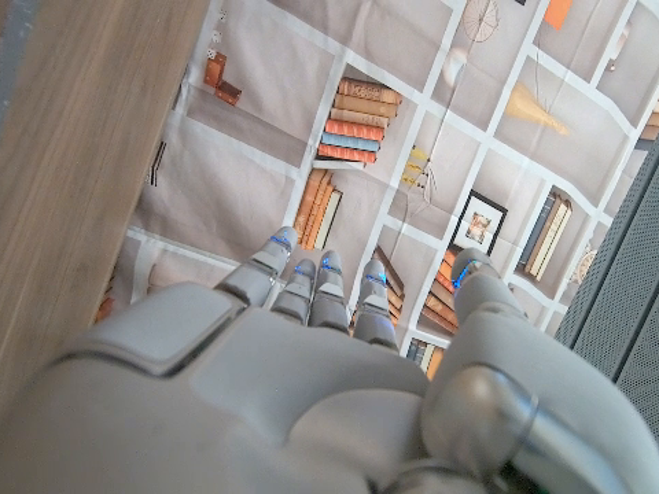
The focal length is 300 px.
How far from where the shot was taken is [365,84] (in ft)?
1.619

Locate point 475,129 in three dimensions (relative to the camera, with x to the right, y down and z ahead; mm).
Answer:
(260, -193, 537)

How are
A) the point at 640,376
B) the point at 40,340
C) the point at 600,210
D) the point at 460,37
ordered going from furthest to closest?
the point at 640,376 → the point at 600,210 → the point at 460,37 → the point at 40,340

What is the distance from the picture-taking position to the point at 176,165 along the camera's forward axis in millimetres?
465

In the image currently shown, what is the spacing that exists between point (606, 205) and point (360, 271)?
54.0cm

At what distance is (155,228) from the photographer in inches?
18.72

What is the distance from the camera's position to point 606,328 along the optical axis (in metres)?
1.225

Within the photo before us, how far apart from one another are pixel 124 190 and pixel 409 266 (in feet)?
1.509

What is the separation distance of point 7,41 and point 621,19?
2.797ft

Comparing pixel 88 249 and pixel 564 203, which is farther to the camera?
pixel 564 203

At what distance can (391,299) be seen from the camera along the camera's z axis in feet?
1.881

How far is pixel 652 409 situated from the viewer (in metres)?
0.991

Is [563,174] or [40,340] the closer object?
[40,340]

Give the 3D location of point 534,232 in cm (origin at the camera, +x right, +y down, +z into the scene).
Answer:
(41.4, -2.7, 60.1)

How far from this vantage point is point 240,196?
1.608ft

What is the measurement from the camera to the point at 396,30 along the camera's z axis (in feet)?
1.597

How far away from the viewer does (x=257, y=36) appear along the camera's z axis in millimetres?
456

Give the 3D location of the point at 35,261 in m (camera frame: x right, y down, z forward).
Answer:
(-0.287, 0.013, 0.306)

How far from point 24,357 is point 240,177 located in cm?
32.3

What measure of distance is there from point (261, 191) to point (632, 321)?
149.5 cm

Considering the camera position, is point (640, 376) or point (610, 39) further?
point (640, 376)

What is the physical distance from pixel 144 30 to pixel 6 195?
20.1cm

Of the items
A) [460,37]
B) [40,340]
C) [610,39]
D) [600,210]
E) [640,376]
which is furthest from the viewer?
[640,376]
